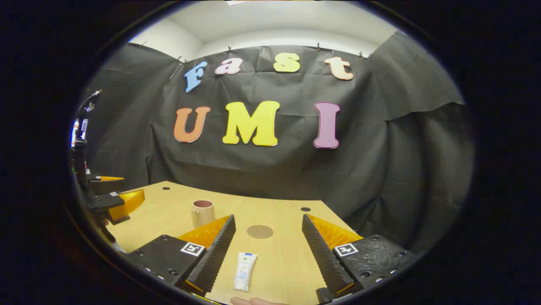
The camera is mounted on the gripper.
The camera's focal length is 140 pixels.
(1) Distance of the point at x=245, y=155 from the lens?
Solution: 0.830 meters
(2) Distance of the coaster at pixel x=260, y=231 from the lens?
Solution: 0.407 meters
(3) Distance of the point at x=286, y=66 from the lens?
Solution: 0.817 meters
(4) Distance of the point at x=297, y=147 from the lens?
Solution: 0.774 meters
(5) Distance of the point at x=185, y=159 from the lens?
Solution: 0.863 meters
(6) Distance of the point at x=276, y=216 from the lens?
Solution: 0.539 meters
